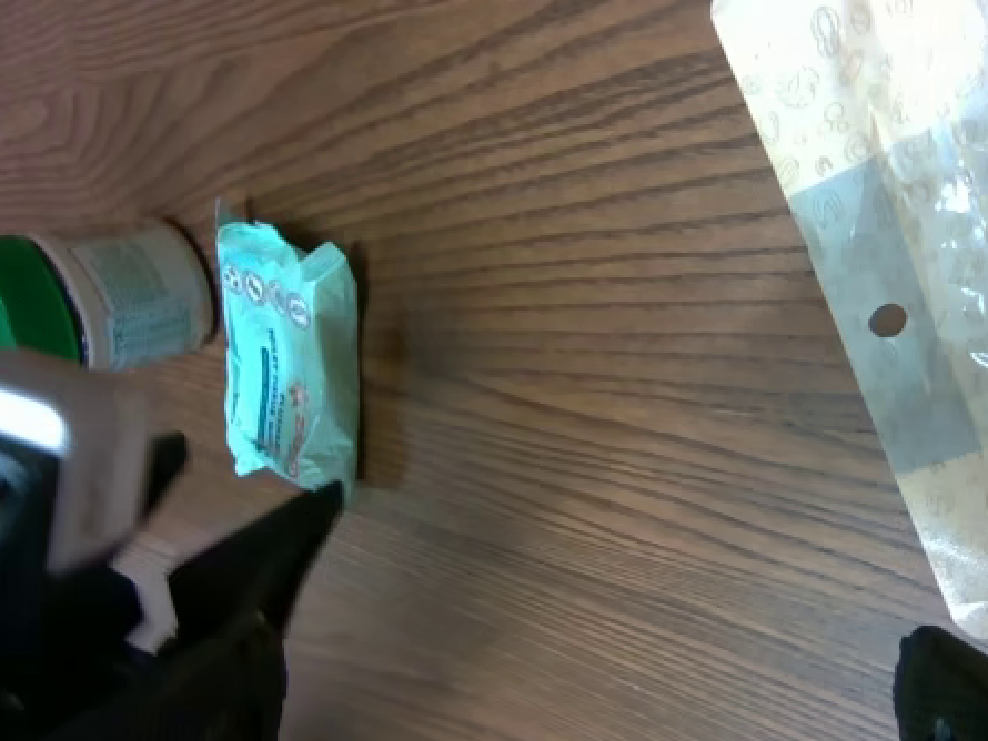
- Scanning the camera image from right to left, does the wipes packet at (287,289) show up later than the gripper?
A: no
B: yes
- B
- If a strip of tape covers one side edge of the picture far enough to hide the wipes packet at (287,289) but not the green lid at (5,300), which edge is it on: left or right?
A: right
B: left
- A
